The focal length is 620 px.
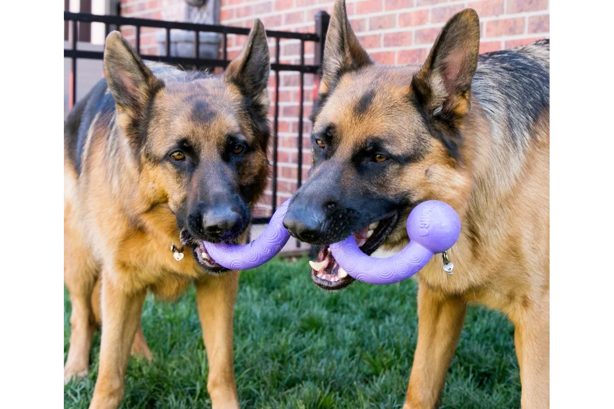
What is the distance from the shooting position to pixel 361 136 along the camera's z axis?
8.79ft

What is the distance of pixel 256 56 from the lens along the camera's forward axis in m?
3.40

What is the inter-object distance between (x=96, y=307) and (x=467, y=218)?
2.69 meters

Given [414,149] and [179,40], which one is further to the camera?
[179,40]

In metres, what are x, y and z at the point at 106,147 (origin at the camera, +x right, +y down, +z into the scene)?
(-1.16, -0.33, 3.58)

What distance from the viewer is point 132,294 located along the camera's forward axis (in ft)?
11.1

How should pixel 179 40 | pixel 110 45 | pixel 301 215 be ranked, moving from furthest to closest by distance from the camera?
pixel 179 40 > pixel 110 45 > pixel 301 215

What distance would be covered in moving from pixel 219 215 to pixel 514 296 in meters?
1.42

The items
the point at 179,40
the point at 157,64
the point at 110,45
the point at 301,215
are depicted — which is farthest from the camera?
the point at 179,40

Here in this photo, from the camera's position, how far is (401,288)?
538cm

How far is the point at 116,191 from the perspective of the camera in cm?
337

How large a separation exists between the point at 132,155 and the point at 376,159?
4.50 feet

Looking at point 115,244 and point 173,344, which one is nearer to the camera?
point 115,244

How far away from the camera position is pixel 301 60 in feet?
21.5

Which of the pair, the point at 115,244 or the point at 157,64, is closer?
the point at 115,244

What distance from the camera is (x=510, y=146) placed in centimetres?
292

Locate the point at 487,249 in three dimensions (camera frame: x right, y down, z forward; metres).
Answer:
(0.83, 0.21, 2.85)

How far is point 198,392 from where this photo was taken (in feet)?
11.6

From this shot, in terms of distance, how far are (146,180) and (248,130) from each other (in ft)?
1.93

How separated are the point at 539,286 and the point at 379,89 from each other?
1158 mm

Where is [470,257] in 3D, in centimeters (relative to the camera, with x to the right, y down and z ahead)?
(76, 25, 289)

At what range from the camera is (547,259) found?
2.85 m

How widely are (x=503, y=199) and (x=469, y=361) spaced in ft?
4.98
